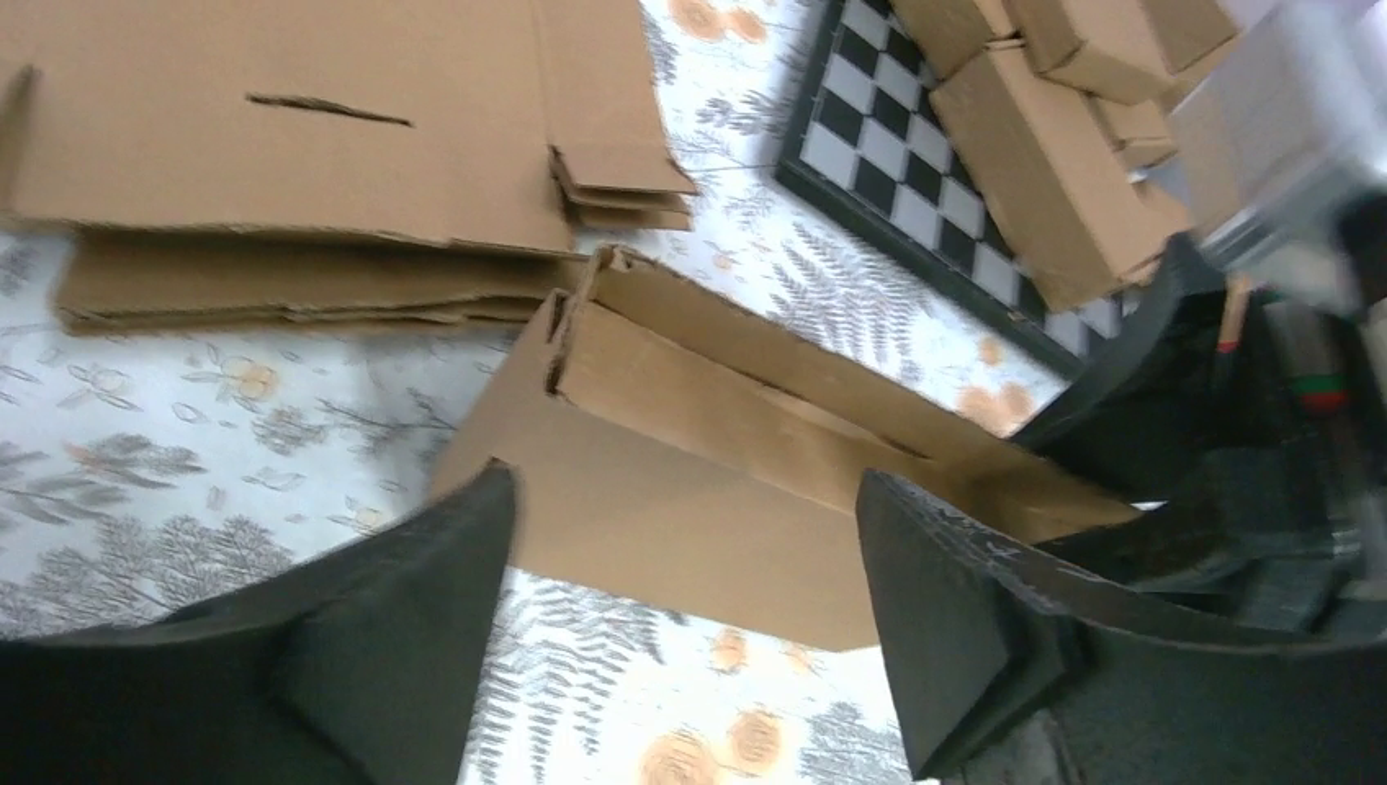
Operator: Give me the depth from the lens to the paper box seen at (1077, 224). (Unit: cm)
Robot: ~45.6 centimeters.
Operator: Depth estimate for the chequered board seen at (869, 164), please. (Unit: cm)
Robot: ~44.3 centimeters.
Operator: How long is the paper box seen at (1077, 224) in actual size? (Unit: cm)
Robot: ~17.9 centimeters.
